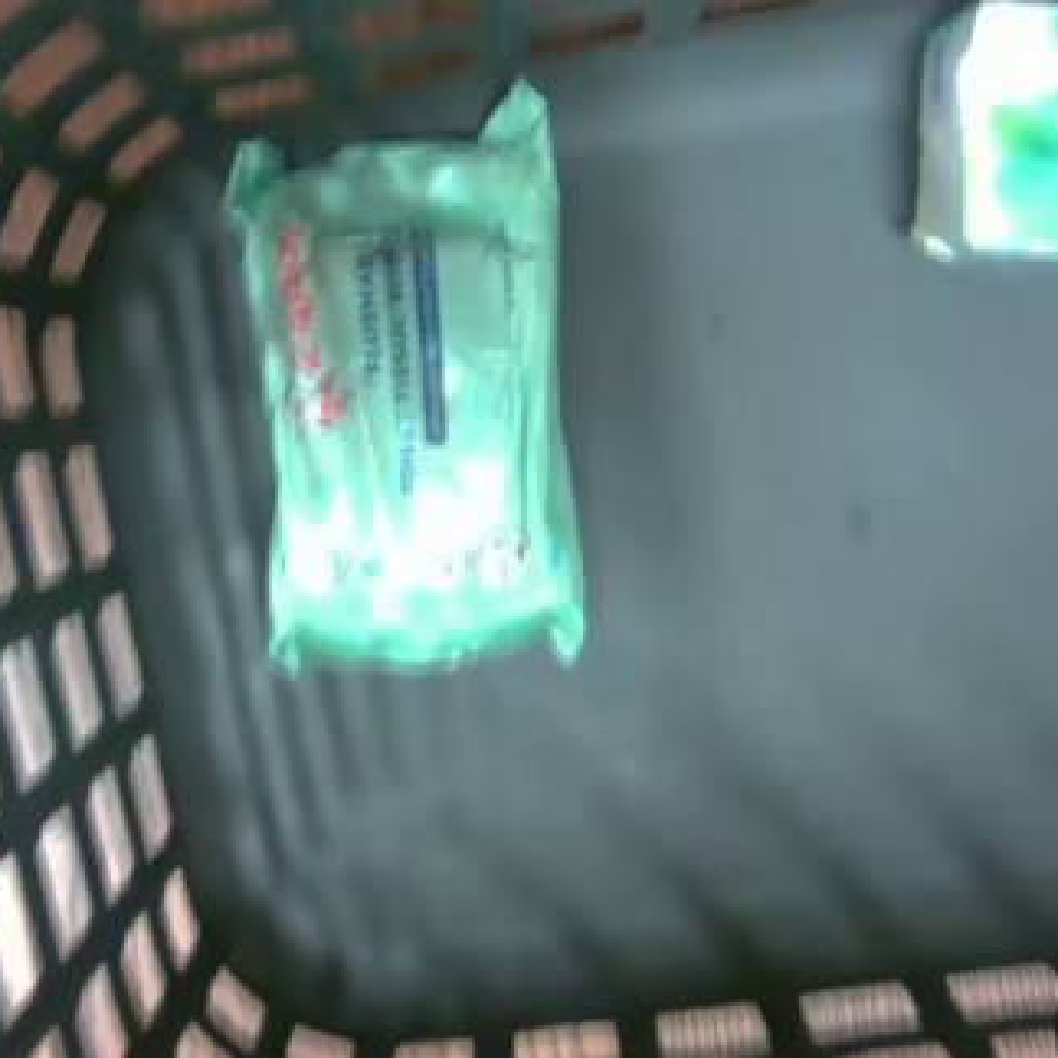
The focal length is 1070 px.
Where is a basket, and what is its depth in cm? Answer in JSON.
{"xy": [617, 915], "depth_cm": 28.3}
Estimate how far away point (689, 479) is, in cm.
26.0
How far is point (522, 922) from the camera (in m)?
0.28
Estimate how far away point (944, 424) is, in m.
0.26
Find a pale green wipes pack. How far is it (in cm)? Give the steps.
Location: (401, 240)
Opposite edges: (387, 145), (436, 666)
Apparent size = √((436 - 387)² + (666 - 145)²) = 523 px
Physical size ≈ 12.0 cm
Depth = focal length × physical size / apparent size = 1070 × 12.0 / 523 = 24.6 cm
